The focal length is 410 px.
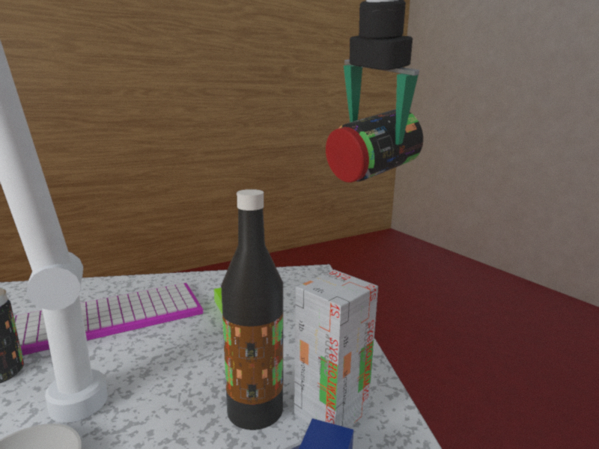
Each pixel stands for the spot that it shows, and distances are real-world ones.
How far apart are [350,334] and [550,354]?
7.359ft

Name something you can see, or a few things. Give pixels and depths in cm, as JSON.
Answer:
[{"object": "keyboard", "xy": [115, 315], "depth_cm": 75.6}, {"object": "jar", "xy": [371, 147], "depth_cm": 57.8}, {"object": "box", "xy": [334, 348], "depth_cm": 47.0}, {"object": "bottle", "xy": [252, 323], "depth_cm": 47.7}]

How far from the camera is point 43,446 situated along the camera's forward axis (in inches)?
19.10

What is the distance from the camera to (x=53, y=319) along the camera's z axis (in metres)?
0.499

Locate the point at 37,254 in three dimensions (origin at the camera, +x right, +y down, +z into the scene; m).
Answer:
(-0.301, 0.035, 0.471)

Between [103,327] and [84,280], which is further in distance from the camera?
[84,280]

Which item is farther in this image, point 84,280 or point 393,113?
point 84,280

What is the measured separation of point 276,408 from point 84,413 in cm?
24.8

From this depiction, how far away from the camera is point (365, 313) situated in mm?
491

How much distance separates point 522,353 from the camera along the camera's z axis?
2218 mm

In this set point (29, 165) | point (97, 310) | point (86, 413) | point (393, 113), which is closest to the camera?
point (29, 165)

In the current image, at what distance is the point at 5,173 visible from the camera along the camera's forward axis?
439 millimetres

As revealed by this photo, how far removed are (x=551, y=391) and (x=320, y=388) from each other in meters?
1.931

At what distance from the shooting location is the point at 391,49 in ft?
1.736

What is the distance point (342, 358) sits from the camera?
476 mm

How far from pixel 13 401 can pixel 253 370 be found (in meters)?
0.353

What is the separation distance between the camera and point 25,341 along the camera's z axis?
67.3 centimetres

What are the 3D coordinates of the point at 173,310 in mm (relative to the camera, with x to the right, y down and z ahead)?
(-239, 162, 777)
